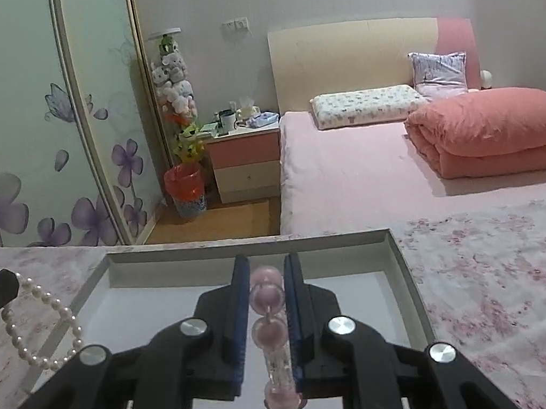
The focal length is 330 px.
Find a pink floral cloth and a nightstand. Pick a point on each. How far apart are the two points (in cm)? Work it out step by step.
Pink floral cloth: pixel (529, 303), depth ≈ 21.5 cm
Nightstand: pixel (245, 156), depth ≈ 201.2 cm
Difference in the image plane ≈ 45.9 cm
Depth difference = 201.2 - 21.5 = 179.7 cm
Distance = √(difference in the image plane² + depth difference²) = √(45.9² + 179.7²) = 185.5 cm
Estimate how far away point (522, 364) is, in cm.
16.7
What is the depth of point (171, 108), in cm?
208.2
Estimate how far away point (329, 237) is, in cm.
33.0
